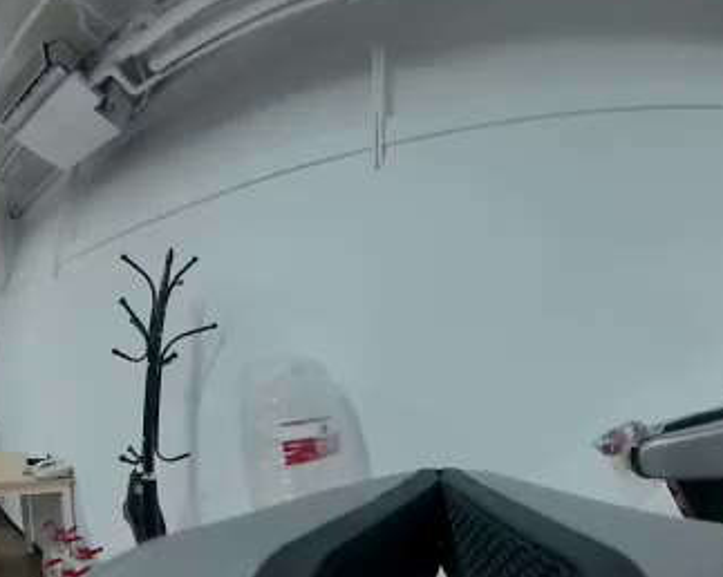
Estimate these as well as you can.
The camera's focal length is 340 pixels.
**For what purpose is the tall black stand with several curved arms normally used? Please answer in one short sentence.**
It is normally used for hanging coats, hats and similar items.

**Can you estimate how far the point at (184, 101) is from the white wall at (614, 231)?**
103.3 inches

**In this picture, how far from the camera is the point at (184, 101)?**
83.9 inches

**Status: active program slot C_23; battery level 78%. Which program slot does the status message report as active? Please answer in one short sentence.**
The active program slot is C_23.

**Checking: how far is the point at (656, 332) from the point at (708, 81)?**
43.5 inches

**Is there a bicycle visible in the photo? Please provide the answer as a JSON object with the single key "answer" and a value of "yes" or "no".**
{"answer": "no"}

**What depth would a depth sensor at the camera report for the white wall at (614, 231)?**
31.8 inches

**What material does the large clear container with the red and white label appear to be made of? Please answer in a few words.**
Clear plastic

